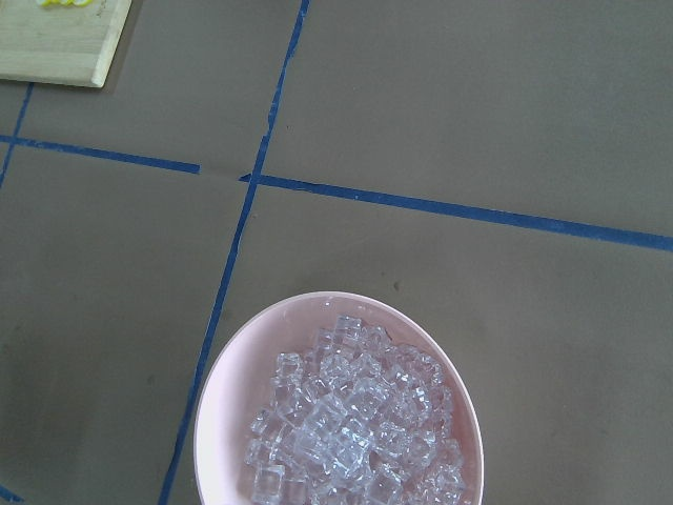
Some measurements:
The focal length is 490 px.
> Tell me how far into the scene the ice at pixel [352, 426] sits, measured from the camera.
36.3cm.
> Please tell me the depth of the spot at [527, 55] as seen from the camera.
41.2cm.
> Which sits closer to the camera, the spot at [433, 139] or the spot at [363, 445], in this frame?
The spot at [363, 445].
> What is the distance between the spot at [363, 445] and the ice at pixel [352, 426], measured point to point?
1.5cm.
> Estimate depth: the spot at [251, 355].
37.9cm.
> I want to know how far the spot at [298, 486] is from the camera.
37.0cm.
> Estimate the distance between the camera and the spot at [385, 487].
35.0cm.
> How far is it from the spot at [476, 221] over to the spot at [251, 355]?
21.2cm.
